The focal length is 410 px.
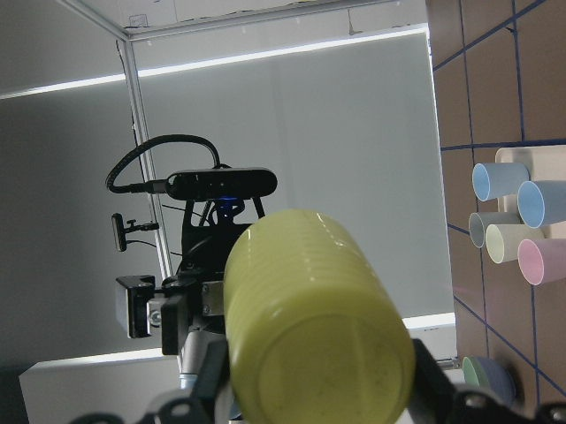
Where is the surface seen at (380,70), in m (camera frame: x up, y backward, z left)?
(0.726, -2.103, -0.490)

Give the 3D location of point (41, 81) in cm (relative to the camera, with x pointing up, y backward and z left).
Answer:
(71.0, -222.7, 132.5)

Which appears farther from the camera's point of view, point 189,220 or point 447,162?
point 447,162

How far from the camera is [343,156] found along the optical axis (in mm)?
2185

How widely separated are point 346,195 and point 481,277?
1171 mm

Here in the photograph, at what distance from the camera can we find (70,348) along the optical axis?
244.7 centimetres

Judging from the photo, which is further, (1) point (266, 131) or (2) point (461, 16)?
(1) point (266, 131)

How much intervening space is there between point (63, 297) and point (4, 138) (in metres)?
0.960

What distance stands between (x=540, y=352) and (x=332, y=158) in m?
1.492

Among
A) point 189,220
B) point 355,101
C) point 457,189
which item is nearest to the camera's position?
point 189,220

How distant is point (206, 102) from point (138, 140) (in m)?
0.954

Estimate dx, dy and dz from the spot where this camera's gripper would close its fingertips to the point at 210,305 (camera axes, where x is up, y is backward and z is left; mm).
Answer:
(1, -91, 57)

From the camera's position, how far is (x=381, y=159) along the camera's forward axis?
2.174 metres

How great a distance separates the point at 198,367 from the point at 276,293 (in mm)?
230

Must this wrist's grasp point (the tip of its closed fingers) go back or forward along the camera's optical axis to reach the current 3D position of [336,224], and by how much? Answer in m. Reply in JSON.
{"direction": "forward", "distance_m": 0.021}

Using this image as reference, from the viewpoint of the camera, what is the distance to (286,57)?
212.7 centimetres

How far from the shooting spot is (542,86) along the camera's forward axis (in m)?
0.716

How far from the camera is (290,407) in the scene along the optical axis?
0.123 meters

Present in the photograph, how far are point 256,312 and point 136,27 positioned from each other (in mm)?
1367

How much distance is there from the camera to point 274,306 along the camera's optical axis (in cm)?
11.9

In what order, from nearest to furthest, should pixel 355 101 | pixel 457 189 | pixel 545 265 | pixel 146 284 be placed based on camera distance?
pixel 146 284 → pixel 545 265 → pixel 457 189 → pixel 355 101

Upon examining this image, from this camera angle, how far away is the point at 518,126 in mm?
811

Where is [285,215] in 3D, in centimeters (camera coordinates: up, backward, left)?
(-0.2, -18.5, 0.0)

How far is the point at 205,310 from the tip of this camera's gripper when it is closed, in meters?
0.107

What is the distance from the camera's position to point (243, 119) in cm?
219.5

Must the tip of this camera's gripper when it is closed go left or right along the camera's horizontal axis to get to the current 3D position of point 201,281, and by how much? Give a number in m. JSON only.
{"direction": "left", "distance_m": 0.064}

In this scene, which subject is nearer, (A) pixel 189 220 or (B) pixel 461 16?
(A) pixel 189 220
